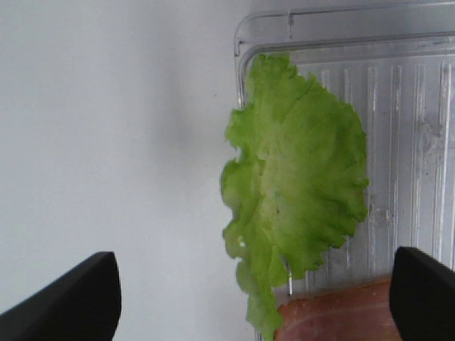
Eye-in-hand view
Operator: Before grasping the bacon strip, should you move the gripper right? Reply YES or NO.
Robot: YES
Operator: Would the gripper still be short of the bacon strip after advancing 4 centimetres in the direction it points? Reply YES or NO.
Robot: YES
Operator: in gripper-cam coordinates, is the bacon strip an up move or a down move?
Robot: down
